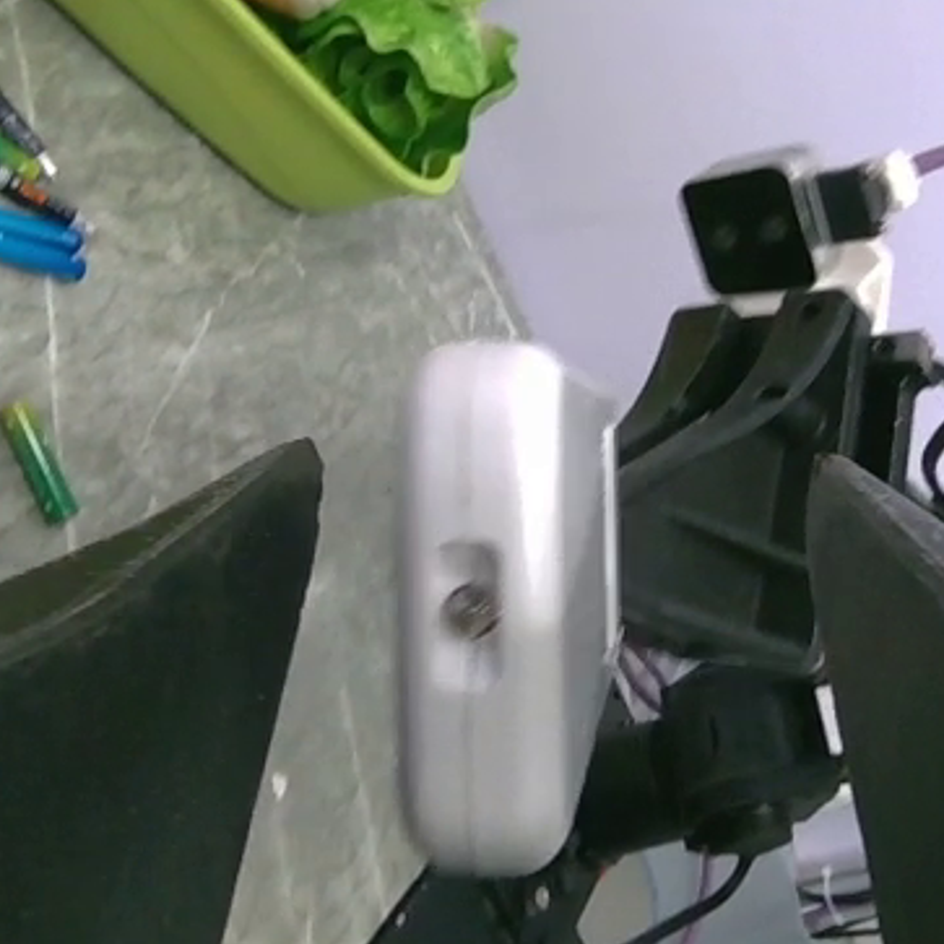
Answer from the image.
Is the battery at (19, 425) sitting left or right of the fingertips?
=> left
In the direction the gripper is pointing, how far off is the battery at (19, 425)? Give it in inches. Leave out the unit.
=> 4.6
